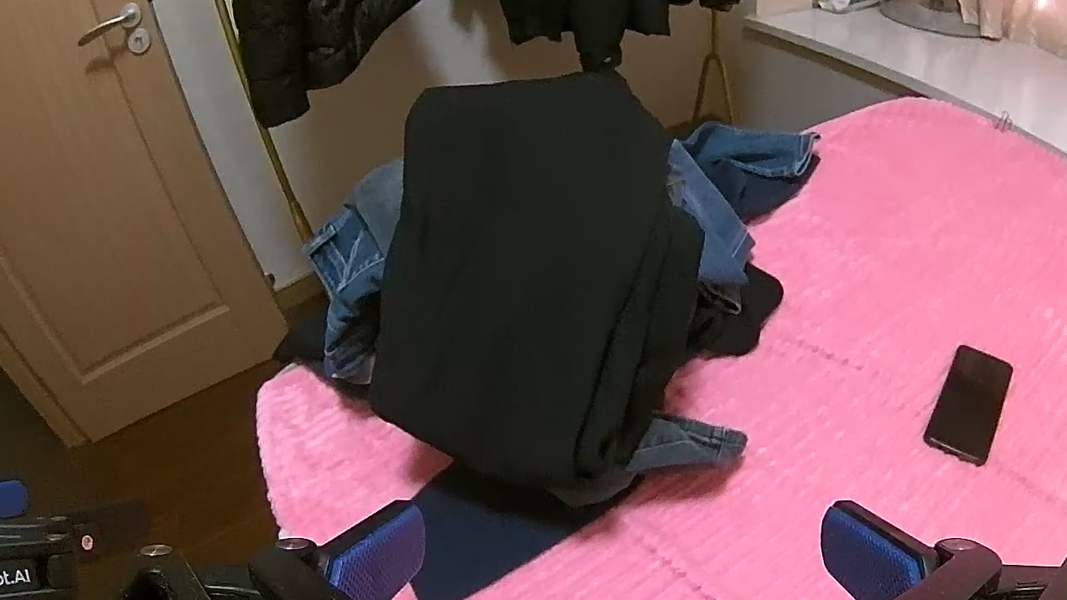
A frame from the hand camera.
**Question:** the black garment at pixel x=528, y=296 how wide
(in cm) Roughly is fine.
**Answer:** 29

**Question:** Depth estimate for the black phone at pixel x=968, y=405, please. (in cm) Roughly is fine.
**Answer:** 63

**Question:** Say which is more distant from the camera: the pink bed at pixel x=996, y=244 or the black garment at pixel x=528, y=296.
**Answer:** pink bed

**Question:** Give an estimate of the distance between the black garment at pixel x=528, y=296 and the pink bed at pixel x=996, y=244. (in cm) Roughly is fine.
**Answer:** 72

